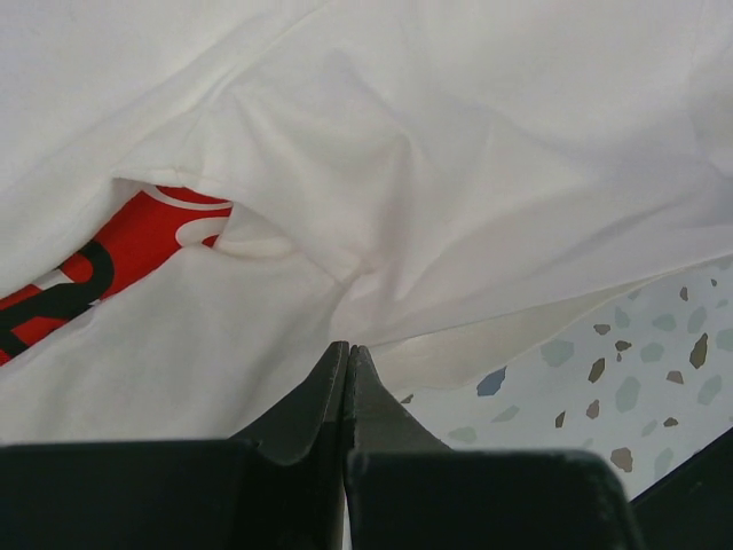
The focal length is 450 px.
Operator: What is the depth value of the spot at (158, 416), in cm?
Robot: About 17.0cm.
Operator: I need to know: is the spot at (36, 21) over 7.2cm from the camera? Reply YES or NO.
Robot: YES.
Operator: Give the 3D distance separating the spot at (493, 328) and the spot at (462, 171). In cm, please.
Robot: ~7.5cm
